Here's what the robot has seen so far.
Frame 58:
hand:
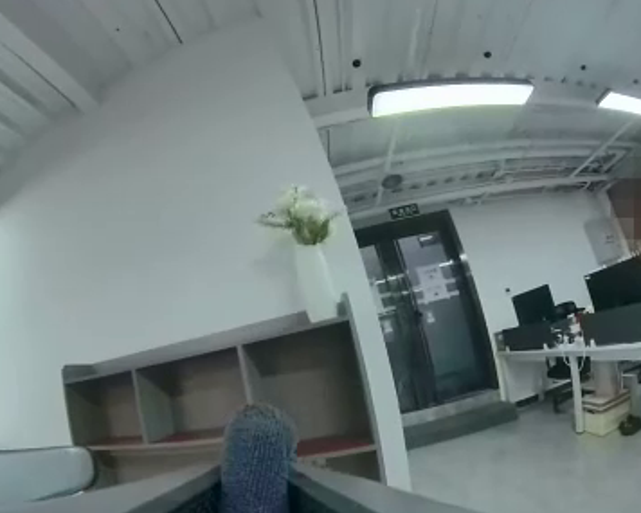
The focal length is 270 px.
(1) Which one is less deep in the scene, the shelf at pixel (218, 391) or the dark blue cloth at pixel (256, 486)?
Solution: the dark blue cloth
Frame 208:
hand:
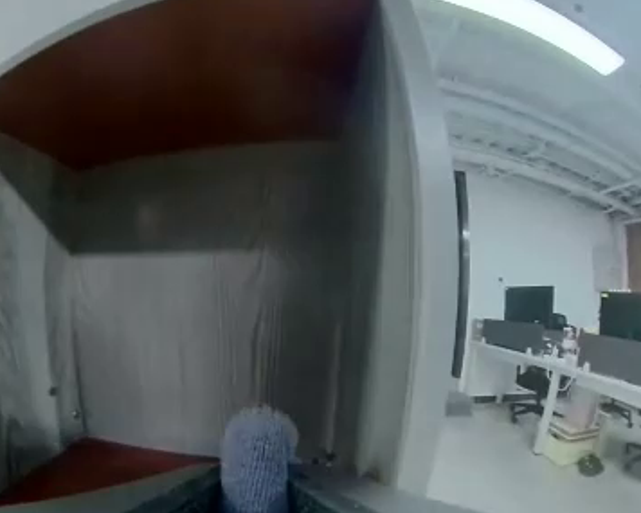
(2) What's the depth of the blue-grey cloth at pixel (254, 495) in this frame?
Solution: 6.5 centimeters
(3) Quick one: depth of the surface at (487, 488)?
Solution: 122.7 centimeters
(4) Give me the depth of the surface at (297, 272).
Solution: 20.4 centimeters
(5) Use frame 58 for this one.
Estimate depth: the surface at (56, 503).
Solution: 3.0 centimeters
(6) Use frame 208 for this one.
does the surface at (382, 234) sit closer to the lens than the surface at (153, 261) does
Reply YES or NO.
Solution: YES
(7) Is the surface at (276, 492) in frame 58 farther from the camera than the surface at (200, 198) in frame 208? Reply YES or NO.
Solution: NO
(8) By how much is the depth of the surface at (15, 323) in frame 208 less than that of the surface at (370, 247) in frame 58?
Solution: 340.9 centimeters
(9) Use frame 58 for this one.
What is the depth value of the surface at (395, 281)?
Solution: 336.0 centimeters
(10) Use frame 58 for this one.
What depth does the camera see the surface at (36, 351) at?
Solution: 67.7 centimeters
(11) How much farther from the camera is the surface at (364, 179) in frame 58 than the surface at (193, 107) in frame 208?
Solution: 245.4 centimeters
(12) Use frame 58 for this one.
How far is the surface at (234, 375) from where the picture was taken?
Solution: 64.3 centimeters
